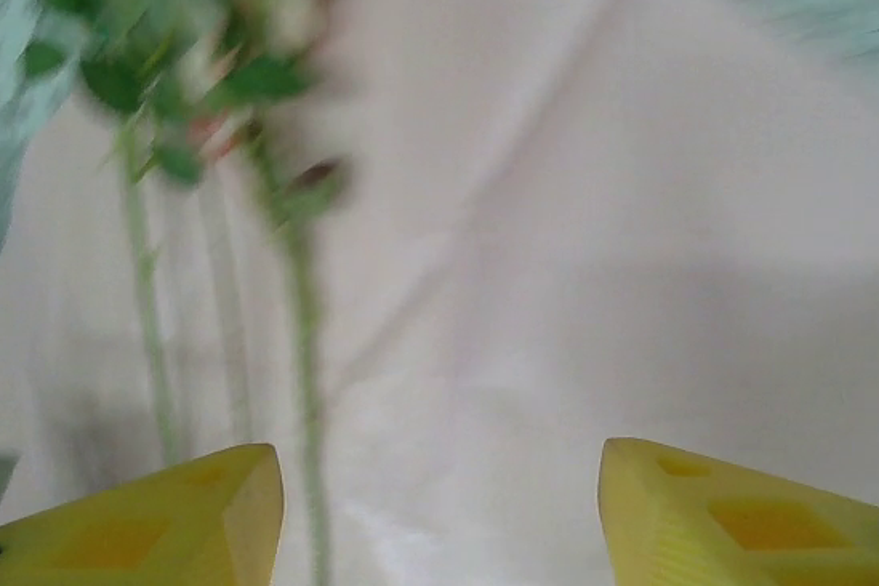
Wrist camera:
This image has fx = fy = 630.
Q1. Would the gripper have to move left or right to meet the stem located at [143, 253]? Answer in a sentence.
A1. Relative to my fingers, the stem located at [143, 253] is on my left.

Q2. Robot, how far forward along the gripper's pointing direction is the stem located at [143, 253] from your fingertips? Round it. Answer in a sentence.
A2. The remaining forward travel before the fingers are even with the stem located at [143, 253] is 25 cm.

